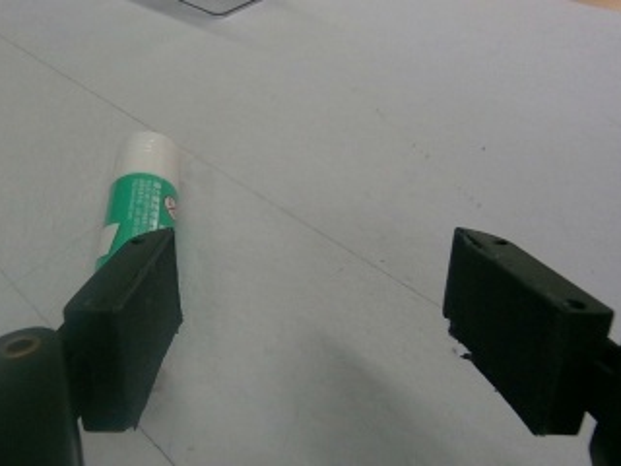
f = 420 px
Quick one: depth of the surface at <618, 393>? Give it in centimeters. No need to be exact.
7 cm

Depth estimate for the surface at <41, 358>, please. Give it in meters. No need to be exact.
0.06 m

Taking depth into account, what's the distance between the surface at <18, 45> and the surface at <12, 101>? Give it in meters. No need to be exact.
0.07 m

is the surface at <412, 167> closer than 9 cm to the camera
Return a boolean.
false

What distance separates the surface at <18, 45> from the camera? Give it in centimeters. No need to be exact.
25 cm

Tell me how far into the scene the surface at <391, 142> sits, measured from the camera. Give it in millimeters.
211 mm

